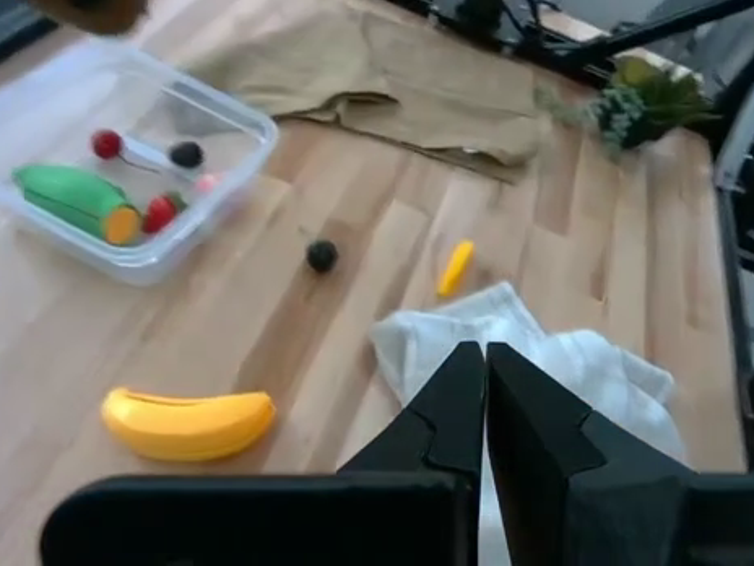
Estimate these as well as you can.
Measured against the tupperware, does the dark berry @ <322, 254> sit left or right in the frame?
right
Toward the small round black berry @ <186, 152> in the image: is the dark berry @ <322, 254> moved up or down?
up
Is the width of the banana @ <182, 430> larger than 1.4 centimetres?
yes
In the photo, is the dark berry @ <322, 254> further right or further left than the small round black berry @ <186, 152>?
right
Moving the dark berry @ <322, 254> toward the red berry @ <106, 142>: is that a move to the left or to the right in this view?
left
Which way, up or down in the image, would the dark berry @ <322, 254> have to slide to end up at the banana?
down
